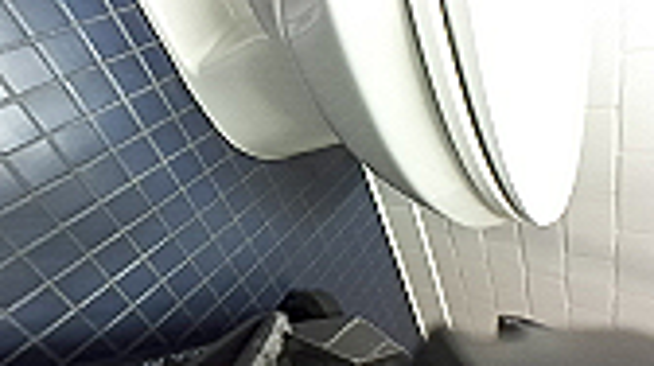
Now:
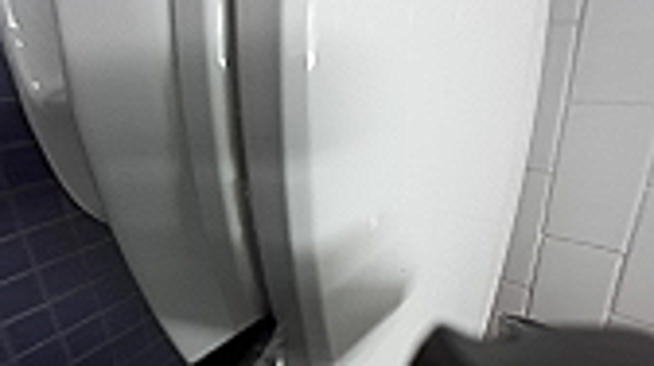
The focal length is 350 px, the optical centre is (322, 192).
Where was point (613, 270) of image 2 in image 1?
out of view
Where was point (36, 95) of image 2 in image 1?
[190, 67]
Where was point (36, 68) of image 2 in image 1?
[184, 46]
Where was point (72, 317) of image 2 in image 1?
[251, 228]
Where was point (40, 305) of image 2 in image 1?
[231, 222]
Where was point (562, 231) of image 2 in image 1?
[638, 46]
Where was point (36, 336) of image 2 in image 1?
[235, 244]
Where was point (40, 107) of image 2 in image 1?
[196, 75]
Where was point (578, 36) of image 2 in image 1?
out of view
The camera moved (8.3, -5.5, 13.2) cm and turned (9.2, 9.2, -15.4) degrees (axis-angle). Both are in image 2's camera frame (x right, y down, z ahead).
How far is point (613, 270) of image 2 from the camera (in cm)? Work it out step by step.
Match in image 1: out of view, so can't triangulate
Estimated depth ≈ 40.3 cm
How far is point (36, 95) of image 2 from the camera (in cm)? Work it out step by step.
Match in image 1: (190, 67)
Lens distortion: small
Without the rotation = (190, 67) rotated by (-9.2, -9.2, 15.4) degrees = (163, 83)
Disparity in x = 163 - 36 = 127 px
Pixels from centre = 163 - 322 = -159 px
Depth = (focal length · move right - pixels from centre · move ahead) / disparity = (350 · 8.3 - (-159) · 13.2) / 127 = (2905 - (-2098.8)) / 127 = 5003.8 / 127 = 39.4 cm
